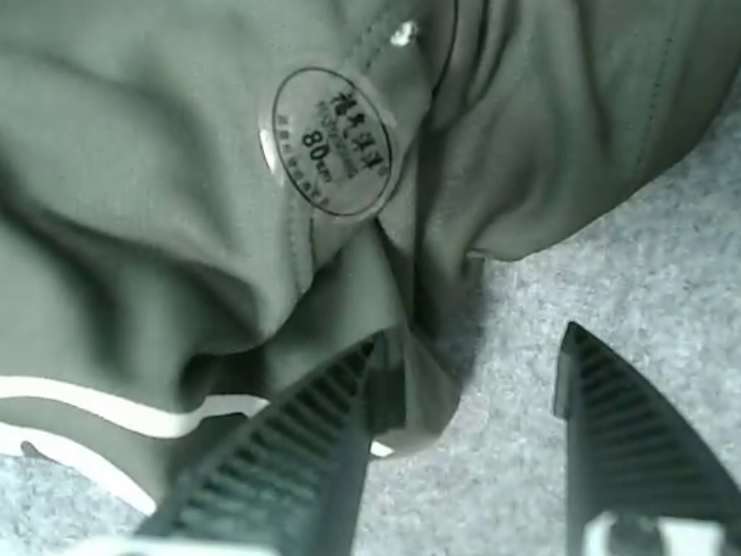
Camera distance of the olive shirt?
=> 12.2cm
Camera distance of the round sticker?
=> 12.7cm
Estimate the round sticker's real width, not how big it looks in the image.
=> 2.1cm
How long is the round sticker in reality?
=> 3.4cm
